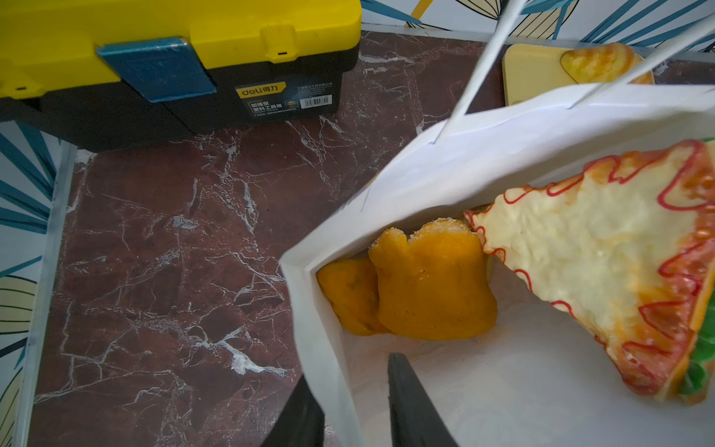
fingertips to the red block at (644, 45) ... no red block in this image
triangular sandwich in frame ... yes
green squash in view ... no
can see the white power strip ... no
